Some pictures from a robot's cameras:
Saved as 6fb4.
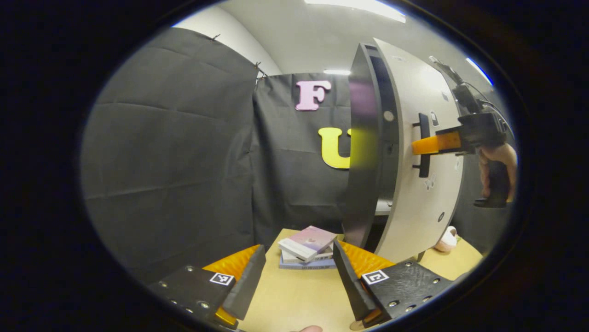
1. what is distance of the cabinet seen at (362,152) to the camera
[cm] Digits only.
46
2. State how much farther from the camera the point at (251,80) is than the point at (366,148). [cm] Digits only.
60
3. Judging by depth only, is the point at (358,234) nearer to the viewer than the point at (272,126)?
Yes.
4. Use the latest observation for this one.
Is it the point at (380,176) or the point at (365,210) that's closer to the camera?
point at (380,176)
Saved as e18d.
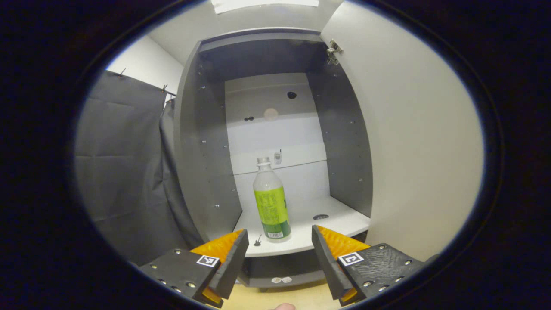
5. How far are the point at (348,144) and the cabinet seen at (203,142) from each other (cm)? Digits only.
39
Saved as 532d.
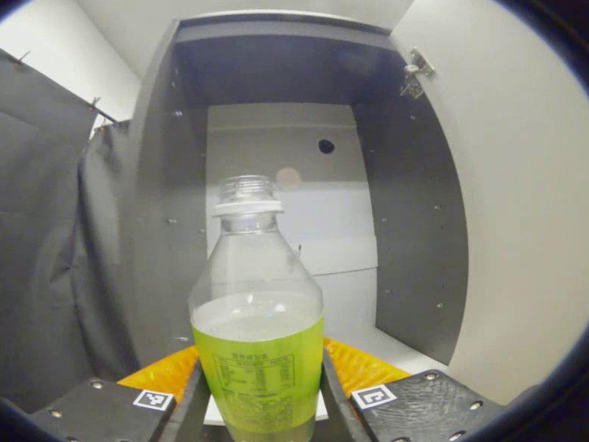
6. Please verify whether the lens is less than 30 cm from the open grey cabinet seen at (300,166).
No.
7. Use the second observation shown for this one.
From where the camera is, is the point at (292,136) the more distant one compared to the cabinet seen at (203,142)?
Yes.
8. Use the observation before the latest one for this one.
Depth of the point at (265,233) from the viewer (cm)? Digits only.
28
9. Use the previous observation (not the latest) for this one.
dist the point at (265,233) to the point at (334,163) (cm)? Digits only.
36
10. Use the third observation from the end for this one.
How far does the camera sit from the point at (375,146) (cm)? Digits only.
34
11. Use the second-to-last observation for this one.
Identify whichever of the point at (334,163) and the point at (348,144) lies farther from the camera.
point at (334,163)
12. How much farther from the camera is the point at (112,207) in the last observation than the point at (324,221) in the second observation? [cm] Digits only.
43
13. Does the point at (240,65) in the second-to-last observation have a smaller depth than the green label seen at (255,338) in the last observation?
No.
